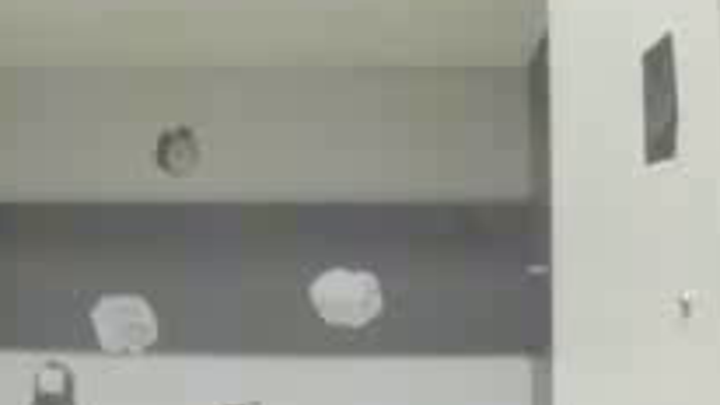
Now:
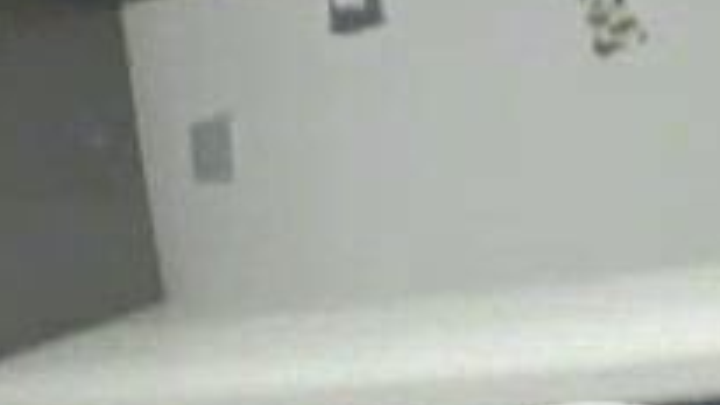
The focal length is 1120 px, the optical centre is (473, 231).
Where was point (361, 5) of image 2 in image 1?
[59, 392]
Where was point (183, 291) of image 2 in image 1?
out of view
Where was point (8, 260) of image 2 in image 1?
out of view
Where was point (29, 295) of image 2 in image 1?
out of view
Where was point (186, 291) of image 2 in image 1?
out of view
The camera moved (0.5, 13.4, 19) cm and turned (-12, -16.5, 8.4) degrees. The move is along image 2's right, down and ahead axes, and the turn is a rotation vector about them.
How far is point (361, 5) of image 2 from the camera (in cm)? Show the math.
In image 1: (59, 392)
Lens distortion: too large to triangulate
Depth by eye ≈ 62.7 cm
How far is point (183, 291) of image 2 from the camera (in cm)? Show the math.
In image 1: out of view, so can't triangulate
Depth by eye ≈ 67.0 cm
